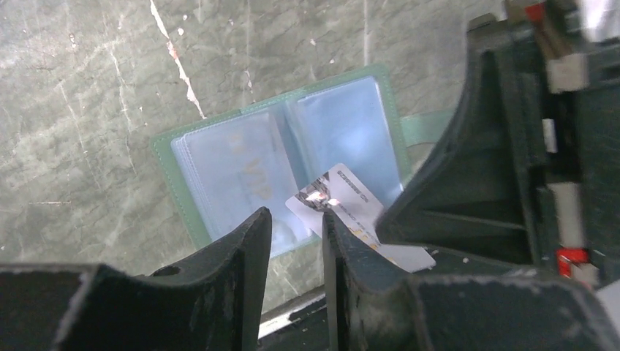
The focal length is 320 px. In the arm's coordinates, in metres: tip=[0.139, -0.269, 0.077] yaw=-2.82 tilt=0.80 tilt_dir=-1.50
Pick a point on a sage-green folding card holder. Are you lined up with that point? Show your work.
Sage-green folding card holder: at (240, 159)
Where the gripper would land if lowered straight down: (276, 192)
Gap right in the picture ≈ -0.023 m
Gap up in the picture ≈ 0.021 m
Picture right, in the arm's axes = (cos(yaw), sin(yaw)) = (cos(-2.82), sin(-2.82)) = (-0.949, -0.316)
Picture up, in the arm's axes = (-sin(yaw), cos(yaw)) = (0.316, -0.949)
Move = gap right * picture right + gap up * picture up = -0.023 * (-0.949, -0.316) + 0.021 * (0.316, -0.949) = (0.028, -0.013) m
Target = tip + move = (0.139, -0.269) + (0.028, -0.013) = (0.167, -0.282) m
Length of the move = sqrt(0.028^2 + (-0.013)^2) = 0.031 m
Lined up (within 0.02 m)? 0.031 >= 0.02, so no
